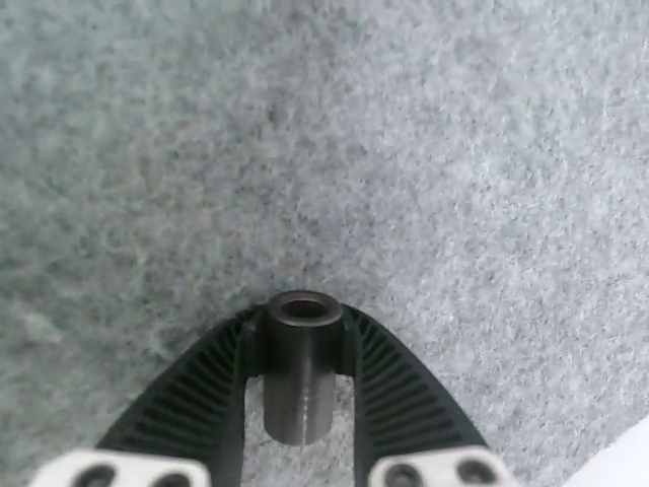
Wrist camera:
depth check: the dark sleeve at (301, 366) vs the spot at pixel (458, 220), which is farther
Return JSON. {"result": "spot at pixel (458, 220)"}
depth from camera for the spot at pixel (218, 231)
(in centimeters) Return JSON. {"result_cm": 13.2}
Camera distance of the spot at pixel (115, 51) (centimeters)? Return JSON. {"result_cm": 11.3}
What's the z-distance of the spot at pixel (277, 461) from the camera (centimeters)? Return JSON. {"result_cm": 15.6}
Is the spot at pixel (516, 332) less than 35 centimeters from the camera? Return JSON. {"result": true}
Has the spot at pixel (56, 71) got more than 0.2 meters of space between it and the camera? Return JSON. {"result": false}
